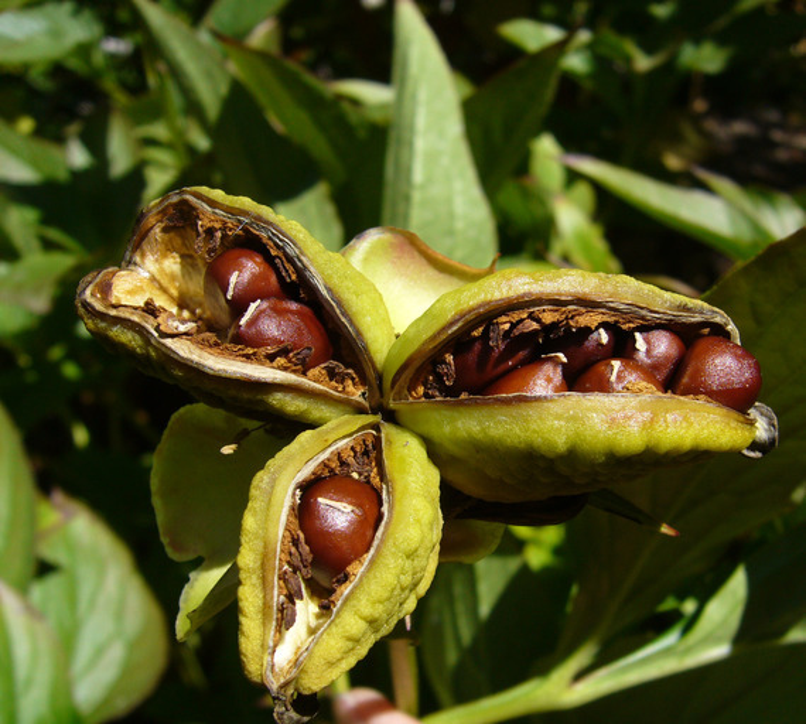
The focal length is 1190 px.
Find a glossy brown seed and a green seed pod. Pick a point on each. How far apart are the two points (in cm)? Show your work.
Glossy brown seed: at (338, 522), depth ≈ 11.9 cm
Green seed pod: at (556, 420), depth ≈ 11.5 cm
Difference in the image plane ≈ 2.4 cm
Depth difference = 11.9 - 11.5 = 0.4 cm
Distance = √(difference in the image plane² + depth difference²) = √(2.4² + 0.4²) = 2.4 cm
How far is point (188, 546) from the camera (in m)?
0.134
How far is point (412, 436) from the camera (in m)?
0.126
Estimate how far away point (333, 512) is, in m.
0.120
